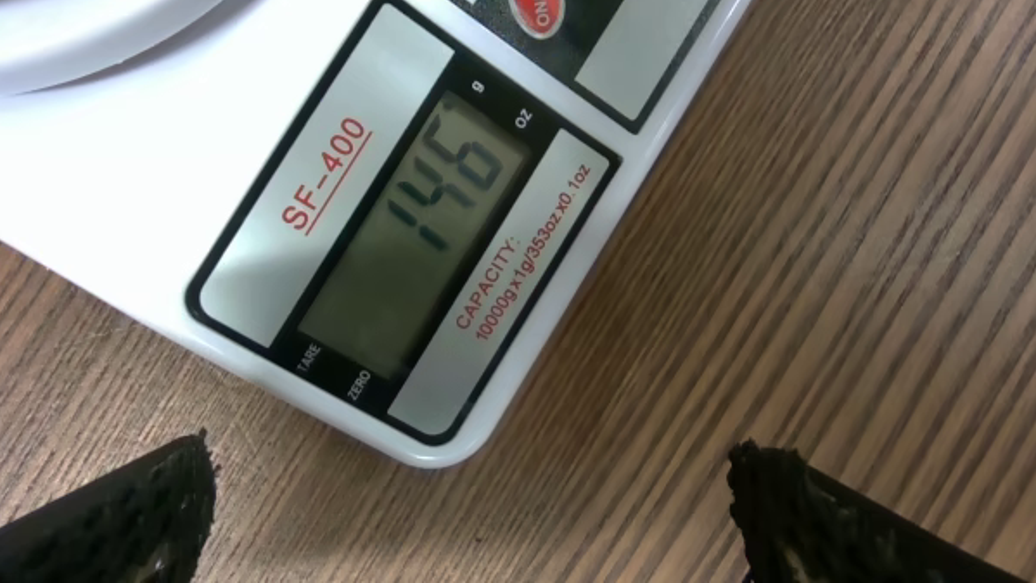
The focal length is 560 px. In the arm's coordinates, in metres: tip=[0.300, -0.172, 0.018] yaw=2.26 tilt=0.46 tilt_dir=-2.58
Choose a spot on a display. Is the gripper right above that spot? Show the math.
Display: pixel (369, 313)
Where the gripper would land: (478, 446)
Gap right in the picture: about -0.020 m
Gap up in the picture: about 0.026 m
Picture right, in the arm's axes = (cos(yaw), sin(yaw)) = (cos(2.26), sin(2.26)) = (-0.636, 0.772)
Picture up, in the arm's axes = (-sin(yaw), cos(yaw)) = (-0.772, -0.636)
Move = gap right * picture right + gap up * picture up = -0.020 * (-0.636, 0.772) + 0.026 * (-0.772, -0.636) = (-0.007, -0.032) m
Goal = tip + move = (0.300, -0.172) + (-0.007, -0.032) = (0.293, -0.204) m
Distance to move = sqrt((-0.007)^2 + (-0.032)^2) = 0.033 m
Lined up (within 0.02 m)? 0.033 >= 0.02, so no
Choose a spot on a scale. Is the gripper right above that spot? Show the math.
Scale: pixel (334, 185)
Where the gripper would land: (478, 446)
Gap right in the picture: about -0.027 m
Gap up in the picture: about 0.049 m
Picture right, in the arm's axes = (cos(yaw), sin(yaw)) = (cos(2.26), sin(2.26)) = (-0.636, 0.772)
Picture up, in the arm's axes = (-sin(yaw), cos(yaw)) = (-0.772, -0.636)
Move = gap right * picture right + gap up * picture up = -0.027 * (-0.636, 0.772) + 0.049 * (-0.772, -0.636) = (-0.021, -0.052) m
Goal = tip + move = (0.300, -0.172) + (-0.021, -0.052) = (0.279, -0.224) m
Distance to move = sqrt((-0.021)^2 + (-0.052)^2) = 0.056 m
Lined up (within 0.02 m)? 0.056 >= 0.02, so no
